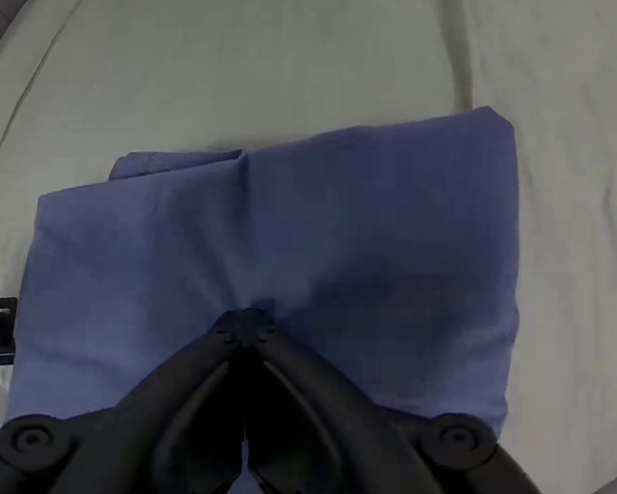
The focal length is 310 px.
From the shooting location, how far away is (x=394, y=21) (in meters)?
0.150

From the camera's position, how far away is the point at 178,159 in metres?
0.153

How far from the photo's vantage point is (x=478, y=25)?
0.139 m

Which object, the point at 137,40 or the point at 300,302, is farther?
the point at 137,40

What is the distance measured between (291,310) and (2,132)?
1.403 ft

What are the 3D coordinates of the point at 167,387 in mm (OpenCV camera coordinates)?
(-31, 35, 65)

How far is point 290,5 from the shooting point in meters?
0.169

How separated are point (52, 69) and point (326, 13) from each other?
332 mm

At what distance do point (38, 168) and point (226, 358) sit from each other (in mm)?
268

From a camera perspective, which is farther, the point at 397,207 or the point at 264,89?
the point at 264,89

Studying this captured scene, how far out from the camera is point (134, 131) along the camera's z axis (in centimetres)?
17.6

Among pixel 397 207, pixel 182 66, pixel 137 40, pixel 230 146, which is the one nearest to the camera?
pixel 397 207

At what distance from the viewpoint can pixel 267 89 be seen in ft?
0.523

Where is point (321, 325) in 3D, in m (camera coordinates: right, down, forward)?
(0.006, 0.032, 0.127)

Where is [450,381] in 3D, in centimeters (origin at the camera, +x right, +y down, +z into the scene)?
(6.4, 6.1, 12.3)

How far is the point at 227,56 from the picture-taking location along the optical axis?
171 millimetres

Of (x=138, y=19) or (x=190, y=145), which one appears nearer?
(x=190, y=145)

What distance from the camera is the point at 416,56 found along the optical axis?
0.473 ft

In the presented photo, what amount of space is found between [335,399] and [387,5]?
209 millimetres

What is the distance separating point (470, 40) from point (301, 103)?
111 mm

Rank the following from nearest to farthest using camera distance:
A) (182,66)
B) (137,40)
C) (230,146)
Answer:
1. (230,146)
2. (182,66)
3. (137,40)

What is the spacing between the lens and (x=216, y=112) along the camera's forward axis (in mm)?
164

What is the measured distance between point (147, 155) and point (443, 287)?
17.3 centimetres
